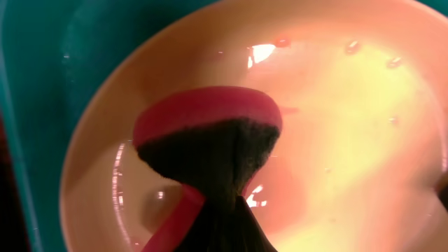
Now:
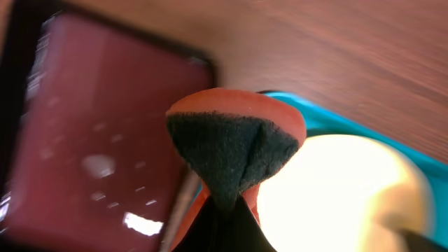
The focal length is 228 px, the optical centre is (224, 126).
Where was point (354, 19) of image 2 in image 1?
out of view
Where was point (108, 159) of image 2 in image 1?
out of view
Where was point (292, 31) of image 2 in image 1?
out of view
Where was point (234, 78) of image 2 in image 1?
out of view
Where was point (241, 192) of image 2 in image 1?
on the gripper
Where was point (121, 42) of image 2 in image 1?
out of view
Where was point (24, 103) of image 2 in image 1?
out of view
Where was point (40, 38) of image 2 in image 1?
out of view
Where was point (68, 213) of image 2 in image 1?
out of view
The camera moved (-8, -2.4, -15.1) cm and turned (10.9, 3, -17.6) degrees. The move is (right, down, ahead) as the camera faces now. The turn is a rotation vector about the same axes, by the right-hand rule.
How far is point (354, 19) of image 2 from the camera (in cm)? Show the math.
Same point in image 1: out of view, so can't triangulate
Depth by eye ~ 23.4 cm
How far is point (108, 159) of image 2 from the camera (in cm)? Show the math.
Same point in image 1: out of view, so can't triangulate
Depth by eye ~ 24.8 cm
